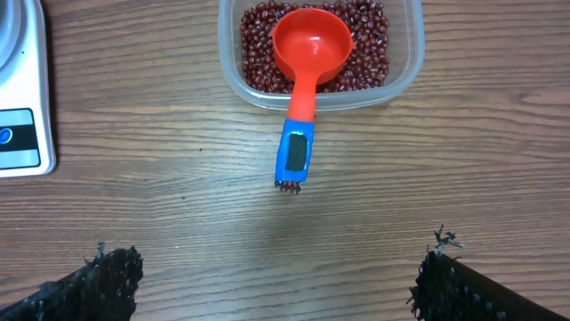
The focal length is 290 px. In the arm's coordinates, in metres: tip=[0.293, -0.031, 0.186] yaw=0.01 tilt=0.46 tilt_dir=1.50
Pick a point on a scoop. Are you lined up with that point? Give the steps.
Scoop: at (313, 45)
Where the gripper would land: (275, 199)
Offset right in the image ≈ 0.033 m
Offset up in the image ≈ 0.142 m
Image right, in the arm's axes = (cos(yaw), sin(yaw)) = (cos(0.01), sin(0.01)) = (1.000, 0.010)
Image up, in the arm's axes = (-sin(yaw), cos(yaw)) = (-0.010, 1.000)
Move = offset right × image right + offset up × image up = 0.033 × (1.000, 0.010) + 0.142 × (-0.010, 1.000) = (0.032, 0.142) m
New position = tip + move = (0.293, -0.031) + (0.032, 0.142) = (0.325, 0.111) m
Distance to move = √(0.032² + 0.142²) = 0.146 m
Lined up (within 0.02 m)? 0.146 ≥ 0.02, so no
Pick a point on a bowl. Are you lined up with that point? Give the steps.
Bowl: at (403, 66)
Where the gripper would land: (275, 199)
Offset right in the image ≈ 0.103 m
Offset up in the image ≈ 0.115 m
Image right, in the arm's axes = (cos(yaw), sin(yaw)) = (cos(0.01), sin(0.01)) = (1.000, 0.010)
Image up, in the arm's axes = (-sin(yaw), cos(yaw)) = (-0.010, 1.000)
Move = offset right × image right + offset up × image up = 0.103 × (1.000, 0.010) + 0.115 × (-0.010, 1.000) = (0.102, 0.116) m
New position = tip + move = (0.293, -0.031) + (0.102, 0.116) = (0.395, 0.085) m
Distance to move = √(0.102² + 0.116²) = 0.154 m
Lined up (within 0.02 m)? 0.154 ≥ 0.02, so no
